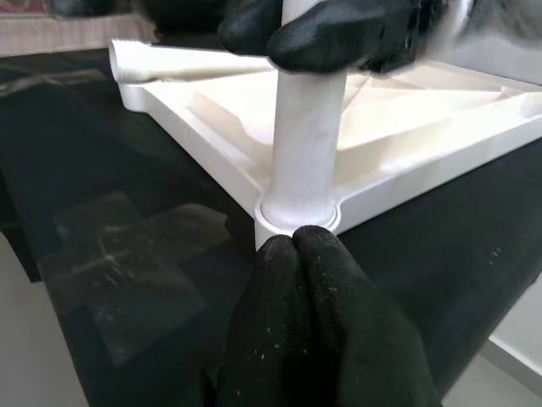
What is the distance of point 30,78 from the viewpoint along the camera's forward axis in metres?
0.455

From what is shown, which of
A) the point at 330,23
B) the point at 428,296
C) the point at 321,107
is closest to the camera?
the point at 330,23

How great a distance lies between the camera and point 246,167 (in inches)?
9.62

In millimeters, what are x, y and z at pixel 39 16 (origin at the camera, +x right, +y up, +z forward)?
(-628, 502, 882)

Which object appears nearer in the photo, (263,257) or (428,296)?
(263,257)

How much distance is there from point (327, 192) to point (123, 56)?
30.6cm

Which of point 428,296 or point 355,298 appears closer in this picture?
point 355,298

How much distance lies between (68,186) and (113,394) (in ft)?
0.584

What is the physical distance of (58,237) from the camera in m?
0.213

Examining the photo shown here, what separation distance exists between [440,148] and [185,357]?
24.2 centimetres

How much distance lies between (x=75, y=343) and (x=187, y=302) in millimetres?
53

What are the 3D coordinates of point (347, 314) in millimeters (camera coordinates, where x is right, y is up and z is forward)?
(12, -18, 60)

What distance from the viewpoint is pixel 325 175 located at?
0.178 metres

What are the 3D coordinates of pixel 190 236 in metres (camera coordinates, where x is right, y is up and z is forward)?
(-0.057, -0.018, 0.223)

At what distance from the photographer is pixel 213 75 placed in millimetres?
411

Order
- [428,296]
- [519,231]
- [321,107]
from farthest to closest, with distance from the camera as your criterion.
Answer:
1. [519,231]
2. [428,296]
3. [321,107]

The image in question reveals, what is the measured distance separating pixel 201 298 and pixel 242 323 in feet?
0.411

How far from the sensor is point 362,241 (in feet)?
0.758

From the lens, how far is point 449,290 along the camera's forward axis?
20.3 centimetres

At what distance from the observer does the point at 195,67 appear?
1.298 ft

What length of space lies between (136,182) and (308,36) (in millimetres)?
197

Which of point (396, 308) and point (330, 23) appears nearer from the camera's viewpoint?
point (396, 308)

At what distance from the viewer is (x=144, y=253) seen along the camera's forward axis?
207mm
